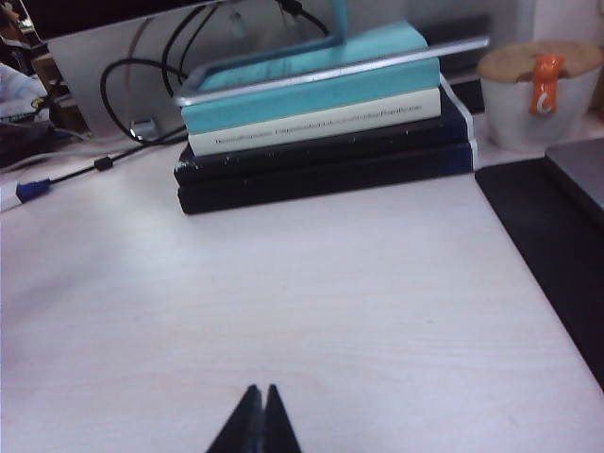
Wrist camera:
Report the point-to-point distance between the spot at (332,29) and the spot at (94,192). I need it in centimetres. No need to be exact. Leave out the unit. 36
Measured from the camera, is the spot at (332,29) farther than the spot at (13,336)? yep
How much extra depth does the spot at (94,192) have over the spot at (280,88), in centimetres? No need to be exact. Leave out the unit. 13
Give me the depth of the spot at (161,168). I need it in centimetres. No need to be exact. Leave out the unit. 56
depth from camera for the spot at (345,260)
I need it in centimetres. No need to be exact. Leave out the unit. 34
Tell me how far it is between the spot at (280,88) and the spot at (345,260). I need it in centimetres. No need to be exact. Leave out the unit. 18
Can you estimate how far the spot at (13,336) is from the spot at (161,168), in centimetres? No need to be exact. Leave out the unit. 28
If I'm looking through this camera, how far away is the spot at (406,206), in centimetres? No need to be exact. Leave out the unit. 38
